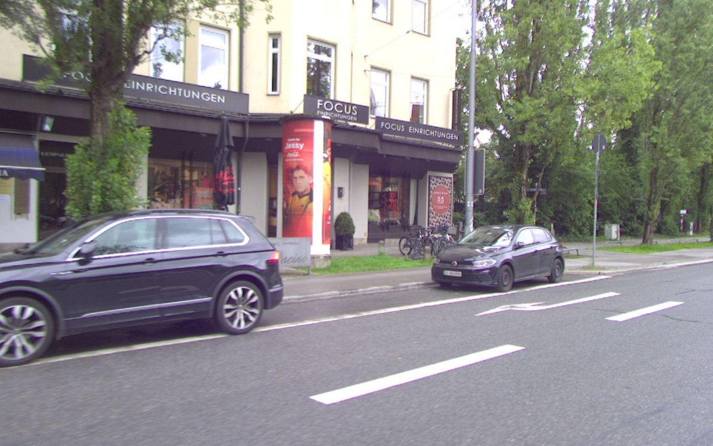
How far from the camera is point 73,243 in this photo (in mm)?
5957

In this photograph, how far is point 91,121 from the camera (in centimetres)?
1115

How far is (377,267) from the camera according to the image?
1515cm

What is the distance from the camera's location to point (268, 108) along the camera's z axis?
20.0m

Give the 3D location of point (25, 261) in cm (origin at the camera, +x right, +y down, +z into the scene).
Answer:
(-355, 39, 562)

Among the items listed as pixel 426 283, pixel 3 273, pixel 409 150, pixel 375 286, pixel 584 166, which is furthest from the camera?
pixel 584 166

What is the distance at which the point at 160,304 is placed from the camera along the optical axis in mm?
6497

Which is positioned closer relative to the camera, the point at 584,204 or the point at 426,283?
the point at 426,283

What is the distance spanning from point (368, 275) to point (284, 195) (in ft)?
11.5

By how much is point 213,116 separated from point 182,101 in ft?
3.61

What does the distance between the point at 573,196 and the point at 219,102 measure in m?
24.8

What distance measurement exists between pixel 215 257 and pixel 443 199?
21306mm

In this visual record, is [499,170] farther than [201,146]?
Yes

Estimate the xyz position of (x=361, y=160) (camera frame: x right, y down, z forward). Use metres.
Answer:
(0.20, -2.65, 23.80)

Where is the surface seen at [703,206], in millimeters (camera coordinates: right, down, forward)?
(33622, -1584, 54172)

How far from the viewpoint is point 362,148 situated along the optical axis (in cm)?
2232

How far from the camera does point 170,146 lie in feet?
60.3

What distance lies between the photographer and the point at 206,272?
22.6 ft

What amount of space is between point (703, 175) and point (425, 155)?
42.3 m

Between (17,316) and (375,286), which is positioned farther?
(375,286)

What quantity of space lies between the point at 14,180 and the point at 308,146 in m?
8.77

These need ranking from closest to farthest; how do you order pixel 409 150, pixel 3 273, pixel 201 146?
pixel 3 273 < pixel 201 146 < pixel 409 150

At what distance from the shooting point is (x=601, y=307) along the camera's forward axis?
9664mm
